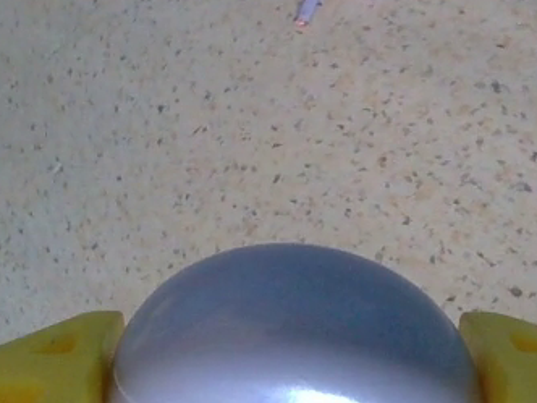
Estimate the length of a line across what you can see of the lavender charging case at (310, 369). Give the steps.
Actual span ≈ 4.3 cm
Endpoints: (115, 369), (473, 369)
Span in the image = 473 - 115 = 358 px
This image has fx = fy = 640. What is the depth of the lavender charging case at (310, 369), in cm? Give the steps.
Depth = focal length · actual span / span in the image = 640 · 4.3 / 358 = 7.7 cm
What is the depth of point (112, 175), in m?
0.31
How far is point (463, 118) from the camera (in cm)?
24.2
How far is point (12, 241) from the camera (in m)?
0.33
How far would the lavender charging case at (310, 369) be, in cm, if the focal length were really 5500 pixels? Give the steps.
Depth = focal length · actual span / span in the image = 5500 · 4.3 / 358 = 66.1 cm
